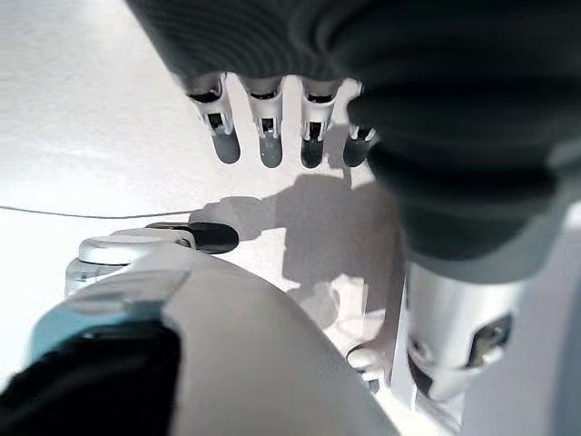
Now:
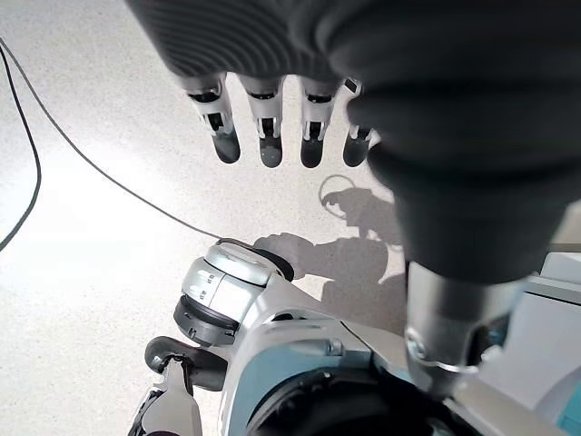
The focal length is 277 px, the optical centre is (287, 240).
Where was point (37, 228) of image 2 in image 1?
out of view
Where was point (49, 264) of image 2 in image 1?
out of view
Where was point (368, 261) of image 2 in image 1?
[307, 190]
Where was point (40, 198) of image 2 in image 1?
out of view
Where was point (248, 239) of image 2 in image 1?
[176, 216]
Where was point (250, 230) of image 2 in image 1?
[174, 206]
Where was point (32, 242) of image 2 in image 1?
out of view
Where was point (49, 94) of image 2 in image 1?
out of view
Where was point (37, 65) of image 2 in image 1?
out of view
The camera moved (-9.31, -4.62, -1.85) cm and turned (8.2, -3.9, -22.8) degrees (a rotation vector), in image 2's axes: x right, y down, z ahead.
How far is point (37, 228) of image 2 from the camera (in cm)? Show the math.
In image 1: out of view, so can't triangulate
Depth by eye ~ 57.5 cm
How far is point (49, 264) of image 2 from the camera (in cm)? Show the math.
In image 1: out of view, so can't triangulate
Depth by eye ~ 58.2 cm
